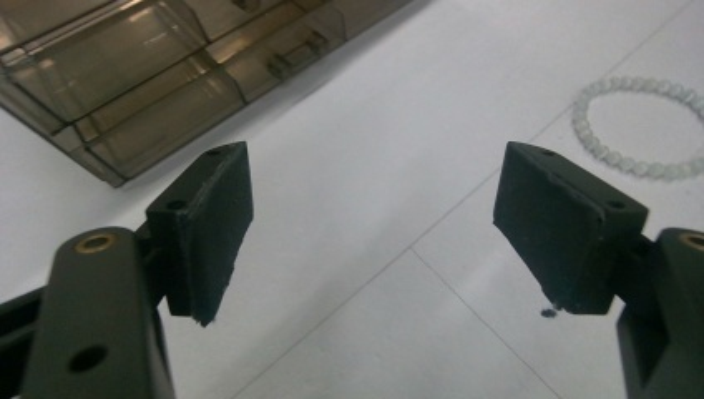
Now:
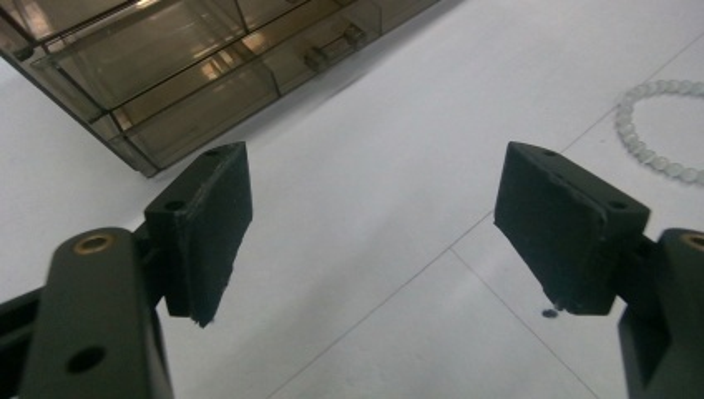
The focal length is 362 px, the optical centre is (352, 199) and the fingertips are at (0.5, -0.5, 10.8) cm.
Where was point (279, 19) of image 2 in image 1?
[242, 27]
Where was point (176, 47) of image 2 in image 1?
[142, 57]
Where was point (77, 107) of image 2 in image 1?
[37, 120]
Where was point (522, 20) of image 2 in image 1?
[484, 22]
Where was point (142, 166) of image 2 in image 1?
[109, 177]
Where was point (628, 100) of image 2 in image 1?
[584, 98]
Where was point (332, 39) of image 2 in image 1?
[295, 46]
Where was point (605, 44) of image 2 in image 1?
[562, 43]
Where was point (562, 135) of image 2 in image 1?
[520, 133]
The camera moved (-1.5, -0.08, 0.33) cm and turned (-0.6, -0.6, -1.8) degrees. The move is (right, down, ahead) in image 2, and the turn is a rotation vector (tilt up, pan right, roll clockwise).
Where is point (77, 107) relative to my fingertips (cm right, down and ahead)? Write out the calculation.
In image 1: (37, 120)
Lens distortion: small
Corrected for the turn = (37, 120) rotated by (0.6, 0.6, 1.8) degrees = (46, 107)
Disparity in x = 46 - 77 = -31 px
Pixels from centre = 46 - 352 = -306 px
Depth = (focal length * move right - pixels from centre * move ahead) / disparity = (362 * (-1.5) - (-306) * 0.33) / (-31) = (-543 - (-100.98)) / (-31) = -442.02 / (-31) = 14.3 cm
Right of the camera ≈ -11.0 cm
Down from the camera ≈ -3.7 cm
Offset = (right, down, depth) - fingertips = (-11.0, -3.7, 14.3) - (0.5, -0.5, 10.8) = (-11.5, -3.2, 3.5) cm
Is that point where the fingertips would close? no
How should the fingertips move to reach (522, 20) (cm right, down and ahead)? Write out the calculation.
In image 1: (484, 22)
Lens distortion: small
Corrected for the turn = (484, 22) rotated by (0.6, 0.6, 1.8) degrees = (495, 21)
Disparity in x = 495 - 522 = -27 px
Pixels from centre = 495 - 352 = 143 px
Depth = (focal length * move right - pixels from centre * move ahead) / disparity = (362 * (-1.5) - 143 * 0.33) / (-27) = (-543 - 47.19) / (-27) = -590.19 / (-27) = 21.9 cm
Right of the camera = (x - centre x) * depth / focal length = (522 - 352) * 21.9 / 362 = 10.3 cm
Down from the camera = (y - centre y) * depth / focal length = (20 - 199) * 21.9 / 362 = -10.8 cm
Offset = (right, down, depth) - fingertips = (10.3, -10.8, 21.9) - (0.5, -0.5, 10.8) = (9.8, -10.3, 11.1) cm
Is that point where the fingertips would close? no
